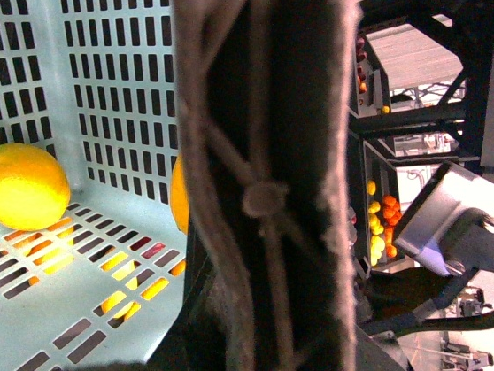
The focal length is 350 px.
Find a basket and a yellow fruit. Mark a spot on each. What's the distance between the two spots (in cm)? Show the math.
Basket: pixel (50, 48), depth ≈ 31.5 cm
Yellow fruit: pixel (20, 182), depth ≈ 27.2 cm
Difference in the image plane ≈ 11.8 cm
Depth difference = 31.5 − 27.2 = 4.3 cm
Distance = √(difference in the image plane² + depth difference²) = √(11.8² + 4.3²) = 12.6 cm
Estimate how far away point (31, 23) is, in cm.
30.2
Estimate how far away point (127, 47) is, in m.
0.281
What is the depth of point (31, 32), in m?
0.304
